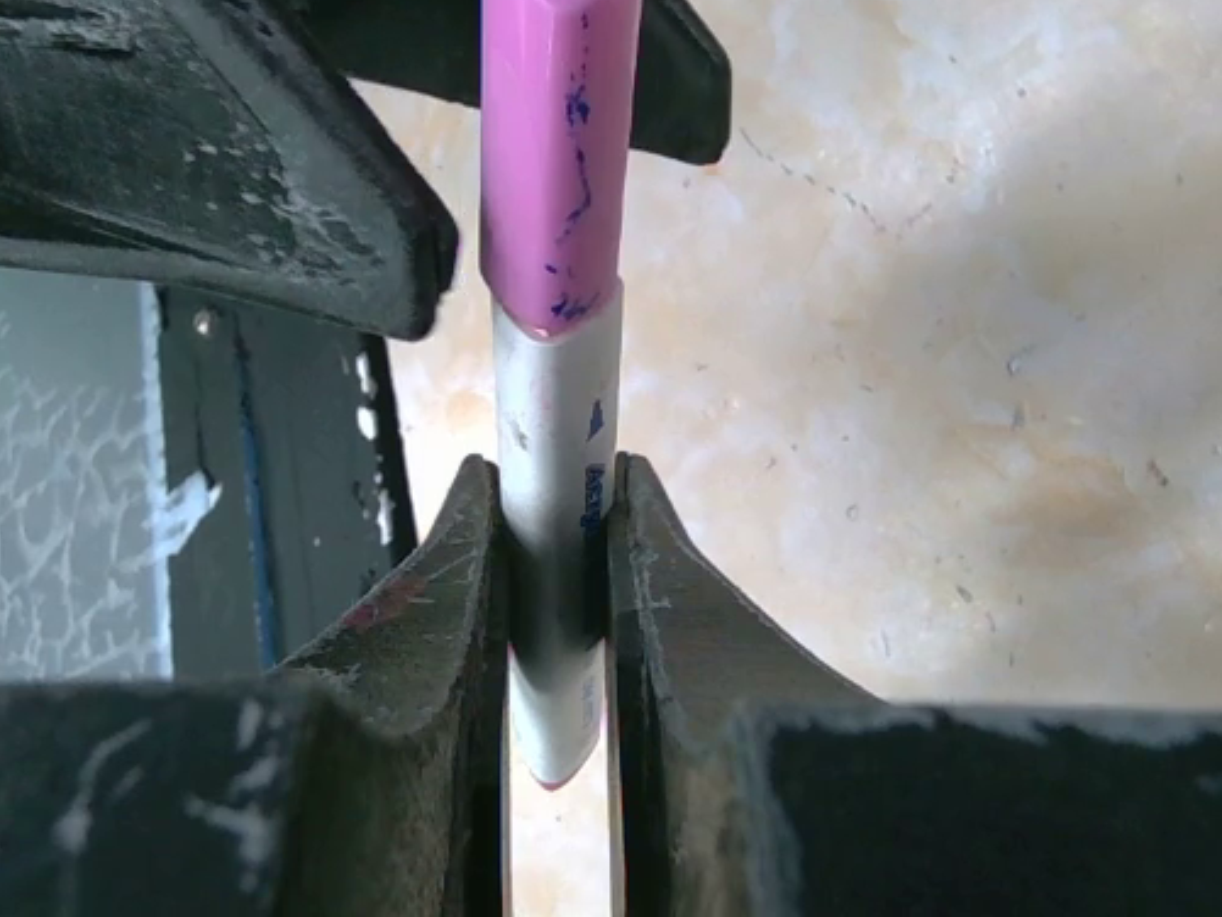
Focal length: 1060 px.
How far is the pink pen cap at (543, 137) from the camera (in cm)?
8.1
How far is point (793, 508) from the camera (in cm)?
23.3
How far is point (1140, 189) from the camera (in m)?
0.199
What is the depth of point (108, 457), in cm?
42.5
